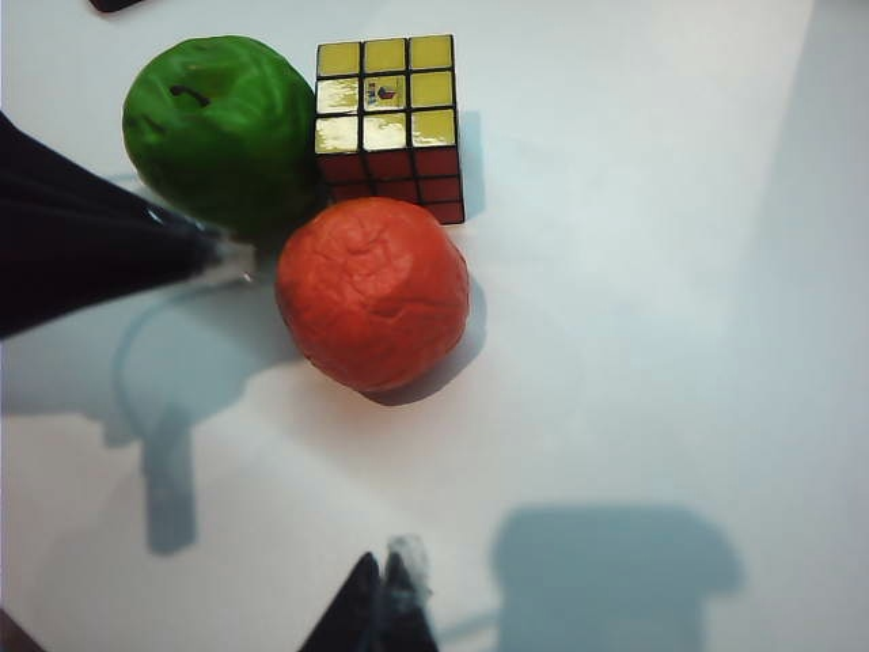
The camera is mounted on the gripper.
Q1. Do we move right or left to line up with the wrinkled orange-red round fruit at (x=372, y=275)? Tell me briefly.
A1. Looks like left.

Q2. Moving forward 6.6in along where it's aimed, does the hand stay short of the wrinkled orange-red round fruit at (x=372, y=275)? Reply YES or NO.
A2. NO.

